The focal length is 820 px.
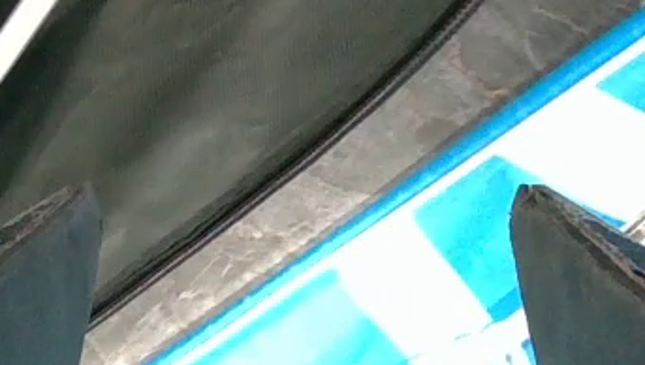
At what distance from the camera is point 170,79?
0.264 m

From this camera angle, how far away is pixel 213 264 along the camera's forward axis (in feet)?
0.892

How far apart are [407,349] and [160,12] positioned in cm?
13.1

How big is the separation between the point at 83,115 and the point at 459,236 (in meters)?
0.134

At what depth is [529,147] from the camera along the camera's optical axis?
0.724ft

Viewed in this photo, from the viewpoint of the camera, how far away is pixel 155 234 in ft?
0.908

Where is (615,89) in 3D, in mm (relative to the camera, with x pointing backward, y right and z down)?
(-210, 76, -24)

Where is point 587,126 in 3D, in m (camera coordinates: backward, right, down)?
(-0.214, 0.070, -0.015)

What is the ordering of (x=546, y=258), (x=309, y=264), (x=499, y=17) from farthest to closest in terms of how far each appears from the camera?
(x=309, y=264)
(x=499, y=17)
(x=546, y=258)

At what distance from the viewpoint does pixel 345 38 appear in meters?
0.244

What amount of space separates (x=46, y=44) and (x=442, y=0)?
13.4 centimetres

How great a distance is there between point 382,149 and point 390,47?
31 millimetres

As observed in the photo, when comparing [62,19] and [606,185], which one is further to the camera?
[62,19]

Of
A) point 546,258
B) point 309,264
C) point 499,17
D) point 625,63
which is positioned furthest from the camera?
point 309,264

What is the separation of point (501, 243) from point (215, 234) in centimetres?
9.5

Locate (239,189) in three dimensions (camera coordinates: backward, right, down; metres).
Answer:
(-0.264, -0.027, 0.002)

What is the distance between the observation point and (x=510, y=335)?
23.2cm

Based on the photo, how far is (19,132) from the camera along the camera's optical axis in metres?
0.280

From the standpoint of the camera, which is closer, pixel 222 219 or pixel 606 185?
pixel 606 185

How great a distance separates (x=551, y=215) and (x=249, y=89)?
0.483 ft

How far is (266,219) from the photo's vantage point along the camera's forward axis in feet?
0.864

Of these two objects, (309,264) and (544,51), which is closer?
(544,51)

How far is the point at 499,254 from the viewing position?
0.228m
